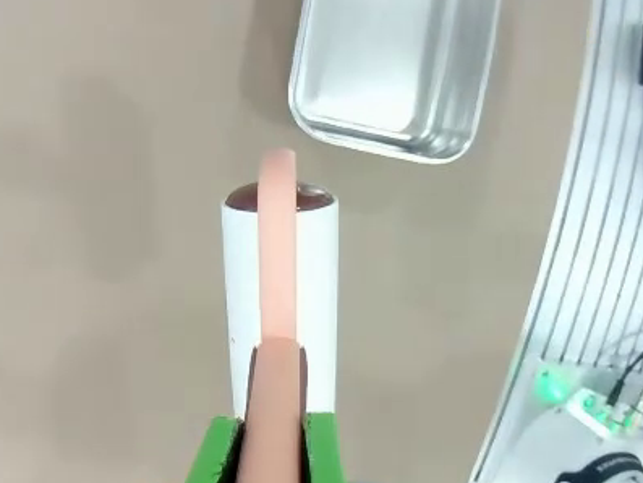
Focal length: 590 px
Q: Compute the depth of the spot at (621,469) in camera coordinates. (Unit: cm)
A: Roughly 55.6 cm.
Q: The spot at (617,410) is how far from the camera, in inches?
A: Roughly 25.9 in.
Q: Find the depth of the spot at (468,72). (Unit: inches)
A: I'd estimate 15.5 in.
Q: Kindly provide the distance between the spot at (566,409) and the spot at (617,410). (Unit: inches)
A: Just about 2.8 in.
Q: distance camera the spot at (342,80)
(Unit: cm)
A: 41.0 cm.
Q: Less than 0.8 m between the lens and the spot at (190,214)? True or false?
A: True.
